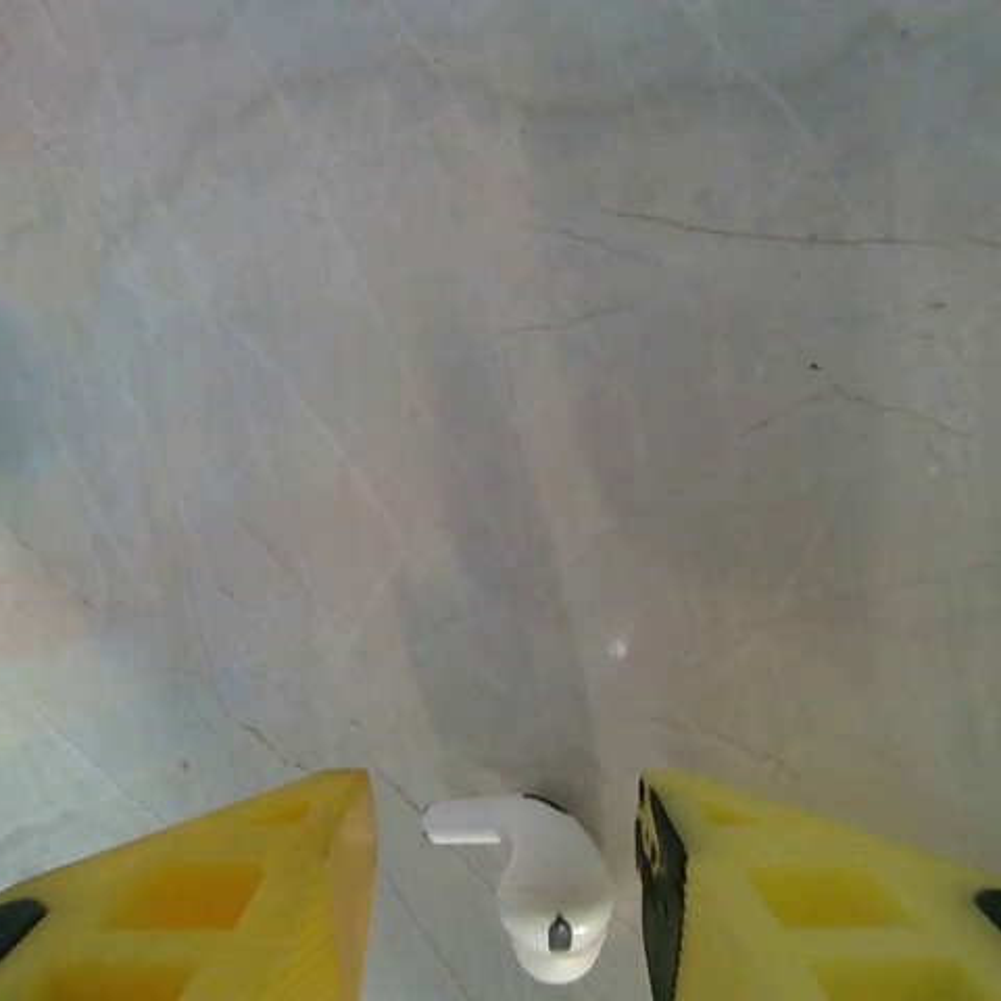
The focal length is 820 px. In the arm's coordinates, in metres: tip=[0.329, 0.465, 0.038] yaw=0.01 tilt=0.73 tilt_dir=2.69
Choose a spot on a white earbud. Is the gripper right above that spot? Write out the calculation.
White earbud: at (553, 895)
Where the gripper would land: (599, 748)
Offset right in the picture ~ 0.000 m
Offset up in the picture ~ -0.017 m
Picture right, in the arm's axes = (cos(yaw), sin(yaw)) = (cos(0.01), sin(0.01)) = (1.000, 0.010)
Picture up, in the arm's axes = (-sin(yaw), cos(yaw)) = (-0.010, 1.000)
Move = offset right * picture right + offset up * picture up = 0.000 * (1.000, 0.010) + (-0.017) * (-0.010, 1.000) = (0.000, -0.017) m
Target = tip + move = (0.329, 0.465) + (0.000, -0.017) = (0.329, 0.448) m
Length of the move = sqrt(0.000**2 + (-0.017)**2) = 0.017 m
Lined up (within 0.02 m)? 0.017 < 0.02, so yes
